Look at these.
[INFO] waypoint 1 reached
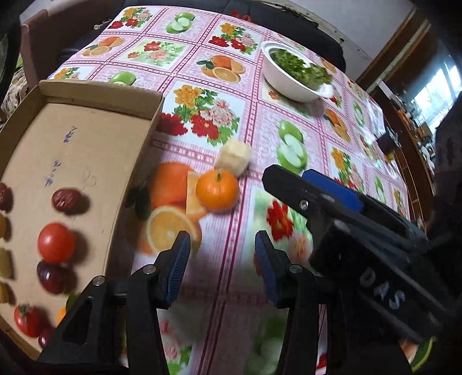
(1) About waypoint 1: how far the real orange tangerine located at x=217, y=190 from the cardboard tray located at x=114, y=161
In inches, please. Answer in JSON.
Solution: {"result_in": 3.9}
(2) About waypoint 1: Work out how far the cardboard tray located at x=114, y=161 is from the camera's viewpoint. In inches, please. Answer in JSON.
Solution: {"result_in": 5.6}
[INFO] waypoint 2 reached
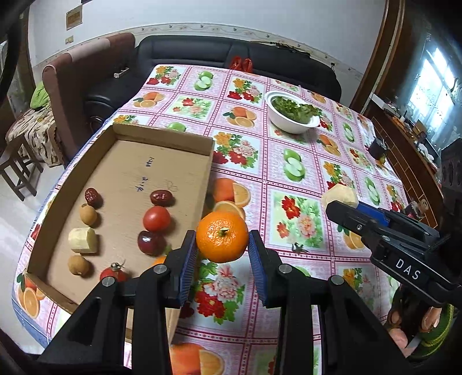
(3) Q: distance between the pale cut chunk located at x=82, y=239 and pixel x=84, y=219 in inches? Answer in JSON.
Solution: {"result_in": 1.4}
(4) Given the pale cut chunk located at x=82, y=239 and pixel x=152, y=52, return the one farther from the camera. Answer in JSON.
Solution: {"result": "pixel x=152, y=52"}
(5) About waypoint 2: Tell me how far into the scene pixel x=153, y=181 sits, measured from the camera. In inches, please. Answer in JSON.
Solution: {"result_in": 10.2}
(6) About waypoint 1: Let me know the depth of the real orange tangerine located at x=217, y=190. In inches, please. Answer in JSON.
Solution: {"result_in": 5.4}
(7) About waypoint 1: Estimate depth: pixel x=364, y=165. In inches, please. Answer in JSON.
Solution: {"result_in": 10.6}
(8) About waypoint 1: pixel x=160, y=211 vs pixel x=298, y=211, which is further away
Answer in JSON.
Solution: {"result": "pixel x=160, y=211"}
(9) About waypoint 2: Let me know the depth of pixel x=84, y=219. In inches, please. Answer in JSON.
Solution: {"result_in": 7.2}
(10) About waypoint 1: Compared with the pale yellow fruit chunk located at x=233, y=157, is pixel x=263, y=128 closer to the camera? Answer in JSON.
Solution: {"result": false}
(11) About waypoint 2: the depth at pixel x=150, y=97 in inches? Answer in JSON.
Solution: {"result_in": 16.1}
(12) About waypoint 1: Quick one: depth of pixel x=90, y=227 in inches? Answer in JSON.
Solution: {"result_in": 4.5}
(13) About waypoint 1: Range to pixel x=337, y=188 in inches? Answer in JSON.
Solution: {"result_in": 4.7}
